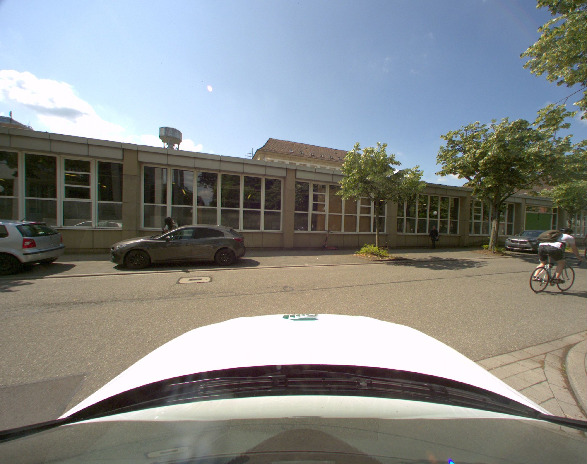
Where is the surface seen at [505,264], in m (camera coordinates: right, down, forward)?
(9.68, 1.58, 10.22)

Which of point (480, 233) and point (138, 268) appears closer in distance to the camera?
point (138, 268)

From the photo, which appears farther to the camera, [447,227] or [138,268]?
[447,227]

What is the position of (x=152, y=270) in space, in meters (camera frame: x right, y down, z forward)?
(-4.63, 1.27, 7.02)

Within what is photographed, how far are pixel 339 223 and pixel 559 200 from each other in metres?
18.3

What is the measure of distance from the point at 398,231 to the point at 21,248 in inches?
769

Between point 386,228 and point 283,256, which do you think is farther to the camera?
point 386,228

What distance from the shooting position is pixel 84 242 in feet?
31.8

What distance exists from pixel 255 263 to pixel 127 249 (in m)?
4.15

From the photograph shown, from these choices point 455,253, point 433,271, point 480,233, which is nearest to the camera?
point 433,271

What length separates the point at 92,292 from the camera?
480cm

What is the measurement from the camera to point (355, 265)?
9.36 m

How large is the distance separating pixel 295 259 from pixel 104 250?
873 cm

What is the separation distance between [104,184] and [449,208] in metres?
33.5

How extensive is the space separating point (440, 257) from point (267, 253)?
9464mm

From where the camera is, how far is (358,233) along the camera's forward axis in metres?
14.8

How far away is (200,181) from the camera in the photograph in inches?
488

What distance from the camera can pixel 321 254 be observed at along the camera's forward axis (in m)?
11.5

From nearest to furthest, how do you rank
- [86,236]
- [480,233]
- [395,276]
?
[395,276], [86,236], [480,233]

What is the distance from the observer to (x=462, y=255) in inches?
529

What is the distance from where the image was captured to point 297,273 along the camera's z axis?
7.24 metres

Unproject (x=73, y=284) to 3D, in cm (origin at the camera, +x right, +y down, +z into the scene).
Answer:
(-550, 132, 540)

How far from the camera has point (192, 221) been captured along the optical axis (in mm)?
11344
